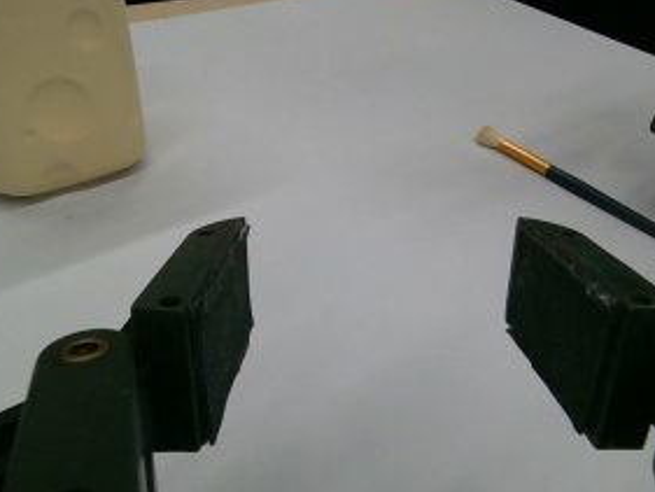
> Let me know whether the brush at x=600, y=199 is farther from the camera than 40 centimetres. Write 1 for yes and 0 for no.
0
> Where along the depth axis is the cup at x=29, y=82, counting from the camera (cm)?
21.5 centimetres
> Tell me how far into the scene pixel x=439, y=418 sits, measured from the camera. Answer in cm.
18.0 centimetres
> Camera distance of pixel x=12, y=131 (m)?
0.224 metres
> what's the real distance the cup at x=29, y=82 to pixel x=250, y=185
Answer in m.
0.108 metres
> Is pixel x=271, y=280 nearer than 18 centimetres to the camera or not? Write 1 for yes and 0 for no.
0
